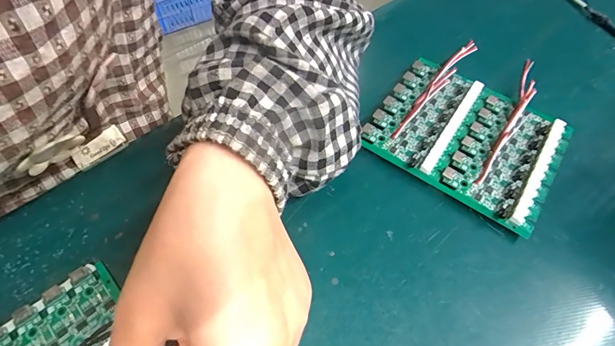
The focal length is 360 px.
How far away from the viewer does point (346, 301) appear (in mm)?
212

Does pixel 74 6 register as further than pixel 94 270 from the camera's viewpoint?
No

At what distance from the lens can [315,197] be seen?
0.243 metres

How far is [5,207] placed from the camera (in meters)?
0.248

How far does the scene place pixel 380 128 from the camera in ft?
0.876

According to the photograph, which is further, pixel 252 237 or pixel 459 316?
pixel 459 316

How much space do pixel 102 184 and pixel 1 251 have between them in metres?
0.067

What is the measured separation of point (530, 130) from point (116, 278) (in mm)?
296

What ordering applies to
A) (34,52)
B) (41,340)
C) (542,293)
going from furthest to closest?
(542,293) → (41,340) → (34,52)

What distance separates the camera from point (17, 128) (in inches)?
6.74

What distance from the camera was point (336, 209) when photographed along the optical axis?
0.792 feet

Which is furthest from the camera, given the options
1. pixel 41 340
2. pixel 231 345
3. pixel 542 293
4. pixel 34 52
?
pixel 542 293

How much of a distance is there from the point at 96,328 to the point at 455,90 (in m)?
0.288

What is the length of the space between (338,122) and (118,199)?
15.6 cm

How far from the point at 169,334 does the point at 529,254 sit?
0.703 feet

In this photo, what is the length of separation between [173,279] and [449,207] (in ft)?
0.598

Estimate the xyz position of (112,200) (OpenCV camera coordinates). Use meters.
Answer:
(-0.130, 0.019, 0.243)

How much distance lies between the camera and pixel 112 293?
0.210 metres

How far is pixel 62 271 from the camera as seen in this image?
217 mm

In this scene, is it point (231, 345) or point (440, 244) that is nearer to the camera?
point (231, 345)

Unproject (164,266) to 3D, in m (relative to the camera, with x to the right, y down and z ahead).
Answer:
(-0.057, 0.037, 0.145)

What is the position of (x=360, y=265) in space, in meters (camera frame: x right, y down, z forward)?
(0.033, 0.057, 0.224)

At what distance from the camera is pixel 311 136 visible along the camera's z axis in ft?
0.652
